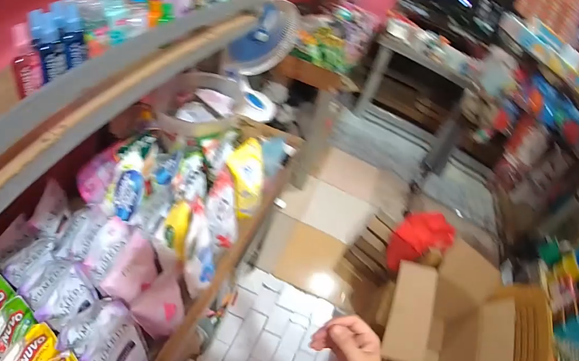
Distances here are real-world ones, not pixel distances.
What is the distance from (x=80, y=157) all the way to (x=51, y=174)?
0.459ft

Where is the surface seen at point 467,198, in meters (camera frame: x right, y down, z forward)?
(1.363, 0.103, 2.208)

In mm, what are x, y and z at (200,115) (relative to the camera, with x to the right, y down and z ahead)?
(-259, -197, 930)

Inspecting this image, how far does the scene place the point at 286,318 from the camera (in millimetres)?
1485

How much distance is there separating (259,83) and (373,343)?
1.673 meters

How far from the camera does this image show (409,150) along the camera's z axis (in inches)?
97.28

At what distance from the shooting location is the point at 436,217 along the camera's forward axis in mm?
1525

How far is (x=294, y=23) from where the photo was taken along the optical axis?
4.162ft

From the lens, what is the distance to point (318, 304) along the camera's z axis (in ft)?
5.352

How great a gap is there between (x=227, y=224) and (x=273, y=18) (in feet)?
2.842

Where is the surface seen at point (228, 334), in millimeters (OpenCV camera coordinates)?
(-248, 675, 1290)

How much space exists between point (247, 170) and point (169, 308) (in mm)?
379

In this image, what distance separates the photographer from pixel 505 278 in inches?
46.23

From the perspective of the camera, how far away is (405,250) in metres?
1.435

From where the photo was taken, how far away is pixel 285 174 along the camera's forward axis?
1030 millimetres

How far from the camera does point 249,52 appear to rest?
1.273 metres
